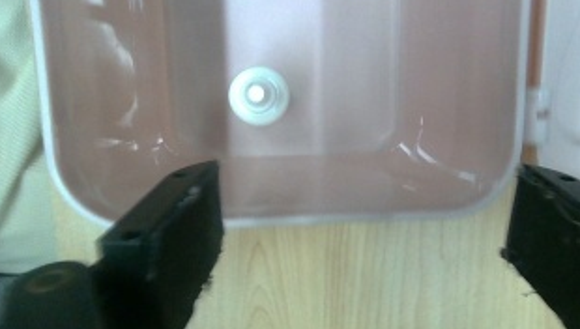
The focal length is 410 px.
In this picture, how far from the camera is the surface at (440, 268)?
~0.282 metres

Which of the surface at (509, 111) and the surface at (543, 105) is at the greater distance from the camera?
the surface at (543, 105)

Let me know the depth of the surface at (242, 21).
~0.249 metres

